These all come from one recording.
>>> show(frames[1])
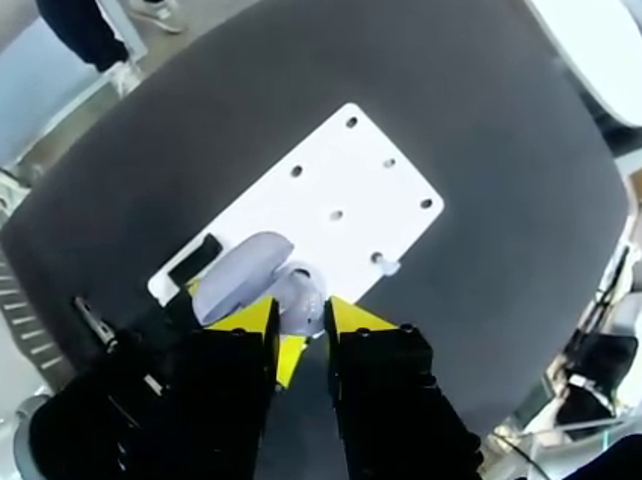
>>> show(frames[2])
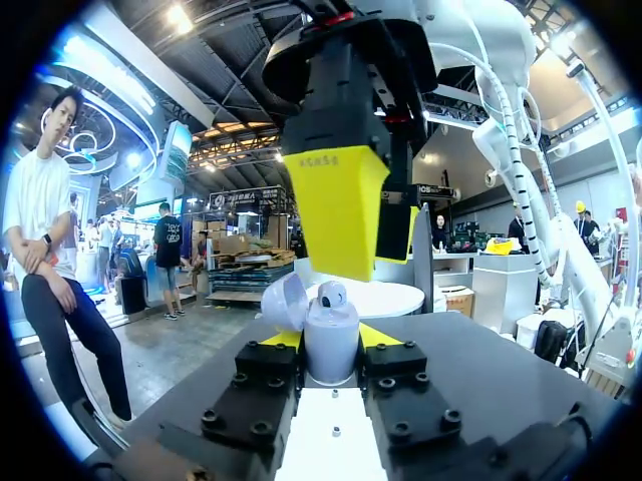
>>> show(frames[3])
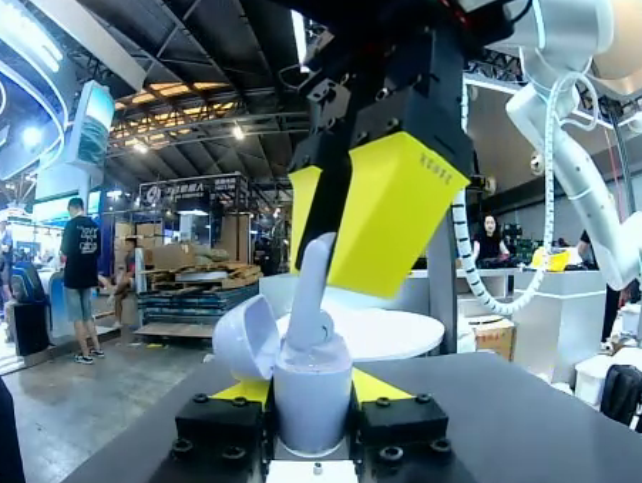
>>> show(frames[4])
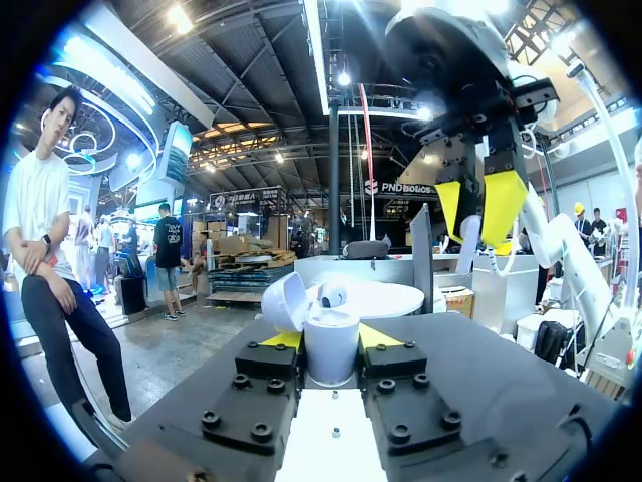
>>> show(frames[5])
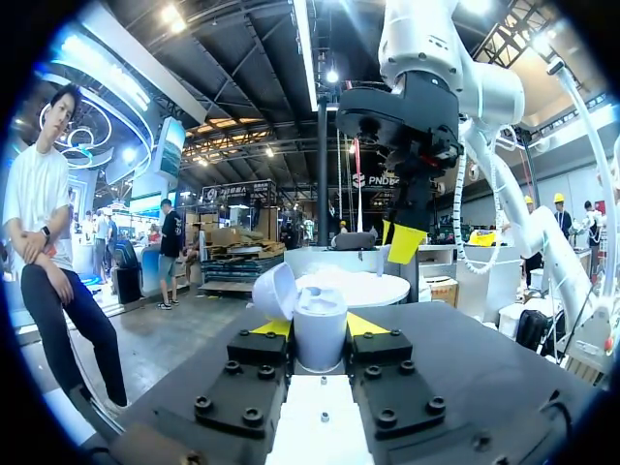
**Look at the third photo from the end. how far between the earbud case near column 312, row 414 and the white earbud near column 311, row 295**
roughly 3.5 cm

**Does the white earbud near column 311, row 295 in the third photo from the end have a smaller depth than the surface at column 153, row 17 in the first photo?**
yep

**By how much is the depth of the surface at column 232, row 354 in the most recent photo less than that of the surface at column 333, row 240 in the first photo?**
25.3 cm

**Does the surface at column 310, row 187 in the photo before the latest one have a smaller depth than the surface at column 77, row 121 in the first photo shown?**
nope

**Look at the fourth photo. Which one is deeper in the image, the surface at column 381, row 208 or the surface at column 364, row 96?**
the surface at column 381, row 208

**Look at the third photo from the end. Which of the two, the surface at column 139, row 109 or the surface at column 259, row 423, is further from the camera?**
the surface at column 139, row 109

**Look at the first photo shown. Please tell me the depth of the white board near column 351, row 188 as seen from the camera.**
roughly 32.1 cm

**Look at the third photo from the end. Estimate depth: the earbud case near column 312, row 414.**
roughly 7.6 cm

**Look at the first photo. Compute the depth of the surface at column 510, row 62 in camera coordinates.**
roughly 35.1 cm

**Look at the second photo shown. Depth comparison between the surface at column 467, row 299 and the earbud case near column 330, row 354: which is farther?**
the surface at column 467, row 299

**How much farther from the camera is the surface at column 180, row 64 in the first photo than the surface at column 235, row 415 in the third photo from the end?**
23.6 cm

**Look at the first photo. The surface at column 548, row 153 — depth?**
roughly 35.8 cm

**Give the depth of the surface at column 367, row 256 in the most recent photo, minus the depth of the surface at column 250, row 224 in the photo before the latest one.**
-357.0 cm

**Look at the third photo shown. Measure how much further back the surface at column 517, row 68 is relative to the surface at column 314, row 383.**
roughly 275.2 cm

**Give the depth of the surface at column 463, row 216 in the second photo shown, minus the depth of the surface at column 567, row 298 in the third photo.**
315.6 cm

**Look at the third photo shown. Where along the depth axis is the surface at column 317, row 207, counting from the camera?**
roughly 9.1 cm

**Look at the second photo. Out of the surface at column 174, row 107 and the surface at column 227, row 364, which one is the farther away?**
the surface at column 174, row 107

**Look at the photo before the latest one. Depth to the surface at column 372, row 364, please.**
roughly 6.7 cm

